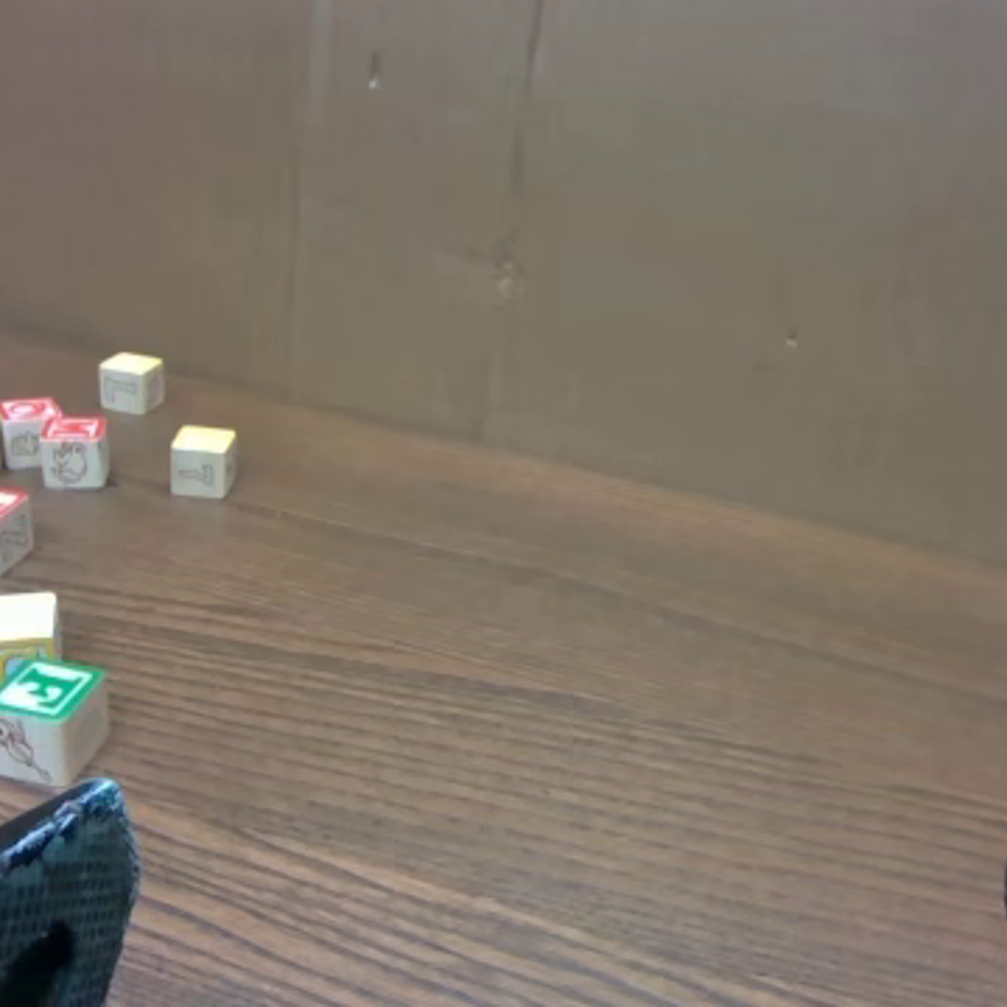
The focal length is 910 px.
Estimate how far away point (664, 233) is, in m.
0.568
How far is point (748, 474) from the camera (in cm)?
61.7
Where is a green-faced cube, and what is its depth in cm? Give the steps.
Pixel: (43, 714)
Opposite edges: (44, 661), (44, 784)
Size in pixels = 784 - 661 = 123 px
Actual size ≈ 4.2 cm
Distance from the camera = focal length * actual size / size in pixels = 910 * 4.2 / 123 = 31.1 cm
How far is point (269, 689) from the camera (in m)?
0.379
